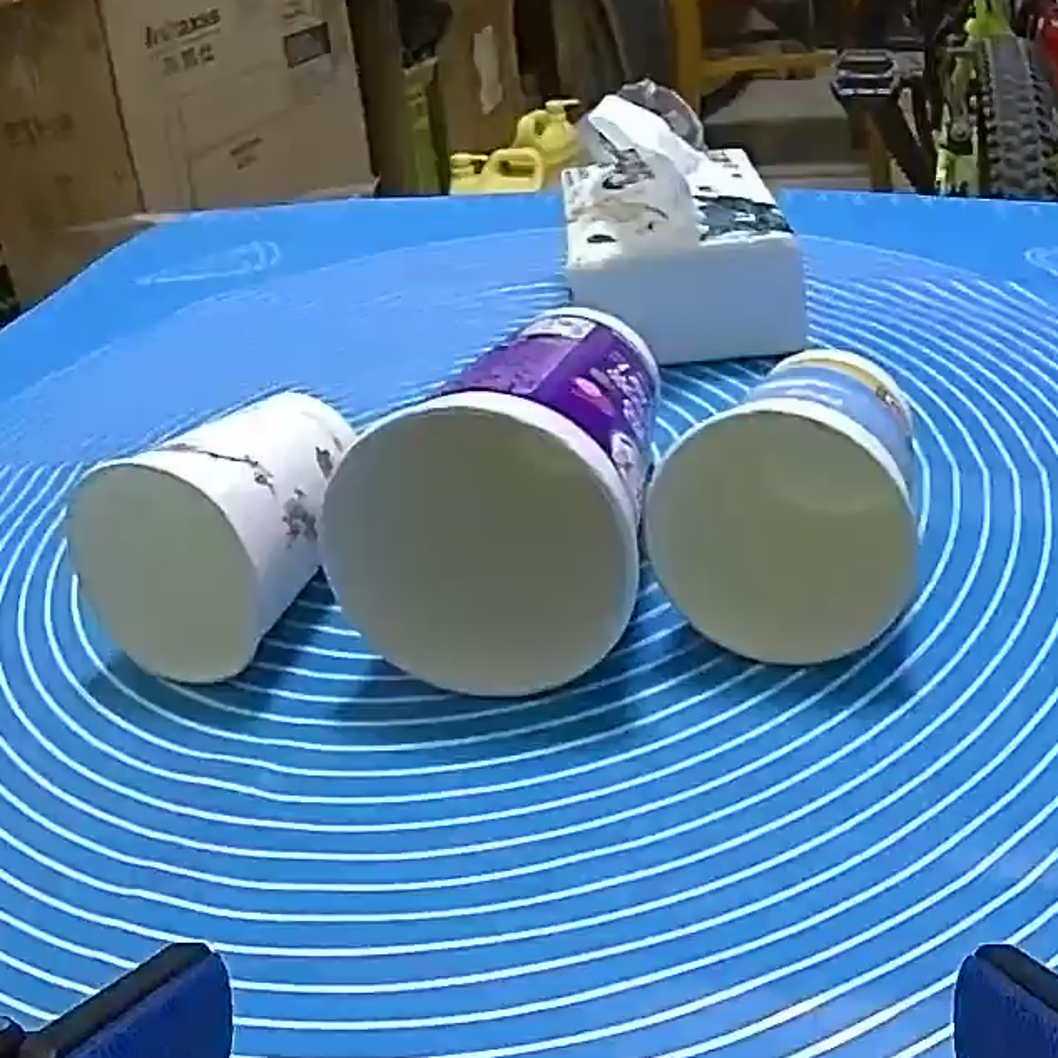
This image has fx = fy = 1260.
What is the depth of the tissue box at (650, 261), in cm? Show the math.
Physical size ≈ 8.8 cm
Opposite edges: (566, 268), (799, 250)
Size in the image = √((799 − 566)² + (268 − 250)²) = 234 px
Distance = focal length × physical size / size in the image = 1260 × 8.8 / 234 = 47.4 cm
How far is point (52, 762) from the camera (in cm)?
32.1
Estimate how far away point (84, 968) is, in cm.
26.3
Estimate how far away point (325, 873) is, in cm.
28.2
